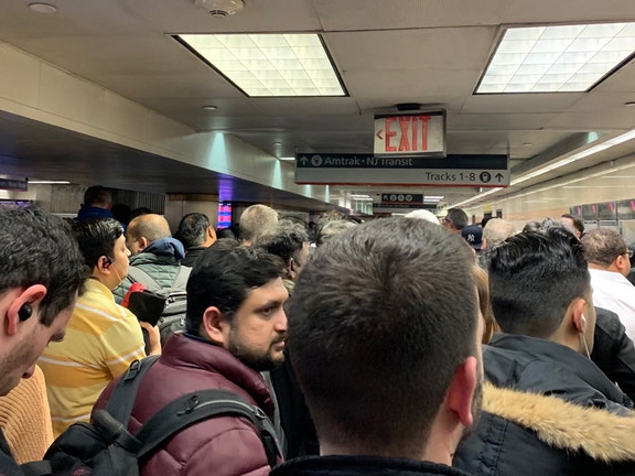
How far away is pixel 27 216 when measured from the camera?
3.97 feet

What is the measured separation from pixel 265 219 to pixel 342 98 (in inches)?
69.2

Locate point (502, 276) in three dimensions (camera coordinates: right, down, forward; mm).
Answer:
(574, 118, 1557)

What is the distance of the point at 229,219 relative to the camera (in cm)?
1567

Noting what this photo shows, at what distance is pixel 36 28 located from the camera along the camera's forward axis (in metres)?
3.10

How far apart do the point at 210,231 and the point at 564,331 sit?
10.2ft

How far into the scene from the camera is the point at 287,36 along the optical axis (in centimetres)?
339

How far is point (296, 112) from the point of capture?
5541mm

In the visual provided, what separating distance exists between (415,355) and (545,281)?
95cm

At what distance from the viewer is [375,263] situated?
2.42 ft

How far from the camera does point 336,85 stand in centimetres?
447

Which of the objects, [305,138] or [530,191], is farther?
[530,191]

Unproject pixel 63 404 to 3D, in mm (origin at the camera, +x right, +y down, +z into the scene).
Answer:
(-939, 617, 1785)

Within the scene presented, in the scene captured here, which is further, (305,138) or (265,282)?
(305,138)

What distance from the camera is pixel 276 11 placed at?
286 cm

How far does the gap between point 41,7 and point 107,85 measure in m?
1.62

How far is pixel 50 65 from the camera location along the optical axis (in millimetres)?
3797

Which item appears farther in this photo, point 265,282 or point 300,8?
point 300,8

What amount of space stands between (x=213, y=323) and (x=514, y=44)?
304cm

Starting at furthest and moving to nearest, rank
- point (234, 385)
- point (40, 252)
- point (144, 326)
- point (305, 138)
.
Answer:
point (305, 138) > point (144, 326) > point (234, 385) > point (40, 252)

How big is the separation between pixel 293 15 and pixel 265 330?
207cm

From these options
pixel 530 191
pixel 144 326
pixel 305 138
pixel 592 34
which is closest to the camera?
pixel 144 326

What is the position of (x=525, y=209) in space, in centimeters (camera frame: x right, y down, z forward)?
(632, -86, 1525)
